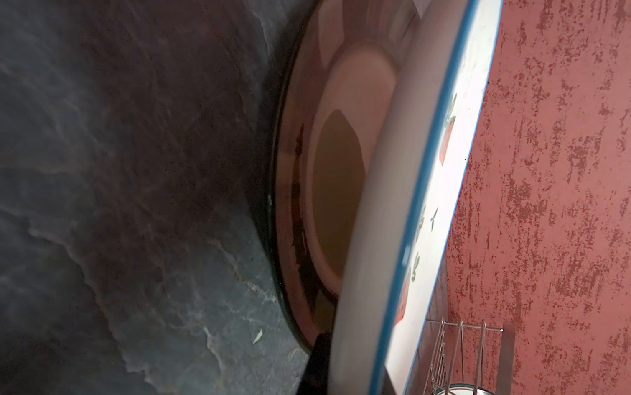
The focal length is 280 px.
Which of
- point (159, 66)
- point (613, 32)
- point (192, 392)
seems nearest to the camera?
point (159, 66)

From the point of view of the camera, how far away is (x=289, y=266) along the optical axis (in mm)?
117

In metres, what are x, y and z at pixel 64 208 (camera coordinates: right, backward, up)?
(-0.065, -0.081, -0.002)

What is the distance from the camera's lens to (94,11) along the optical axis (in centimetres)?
8.0

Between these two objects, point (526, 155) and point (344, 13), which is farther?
point (526, 155)

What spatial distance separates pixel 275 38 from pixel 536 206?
0.449 metres

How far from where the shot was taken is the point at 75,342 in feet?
0.285

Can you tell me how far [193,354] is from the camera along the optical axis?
0.381 feet

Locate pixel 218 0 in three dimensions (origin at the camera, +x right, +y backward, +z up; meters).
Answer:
(-0.035, -0.105, 0.068)

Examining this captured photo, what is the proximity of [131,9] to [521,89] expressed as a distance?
420mm

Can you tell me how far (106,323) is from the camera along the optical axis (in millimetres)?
92

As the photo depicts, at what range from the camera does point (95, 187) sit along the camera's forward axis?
0.085 meters

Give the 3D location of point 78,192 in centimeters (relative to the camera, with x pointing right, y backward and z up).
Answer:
(-6.3, -8.3, 0.1)

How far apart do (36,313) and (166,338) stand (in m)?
0.038

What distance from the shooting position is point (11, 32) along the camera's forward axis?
70 millimetres

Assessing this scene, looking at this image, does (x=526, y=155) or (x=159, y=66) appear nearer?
(x=159, y=66)

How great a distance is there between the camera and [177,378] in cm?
11.2

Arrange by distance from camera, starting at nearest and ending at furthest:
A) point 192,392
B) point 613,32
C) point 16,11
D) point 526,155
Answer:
point 16,11
point 192,392
point 613,32
point 526,155

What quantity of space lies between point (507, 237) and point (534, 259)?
0.172ft

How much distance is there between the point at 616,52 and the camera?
0.271 m

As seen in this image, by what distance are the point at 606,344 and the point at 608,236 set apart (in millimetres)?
205

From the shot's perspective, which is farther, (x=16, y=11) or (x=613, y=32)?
(x=613, y=32)

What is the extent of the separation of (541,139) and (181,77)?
1.432 ft
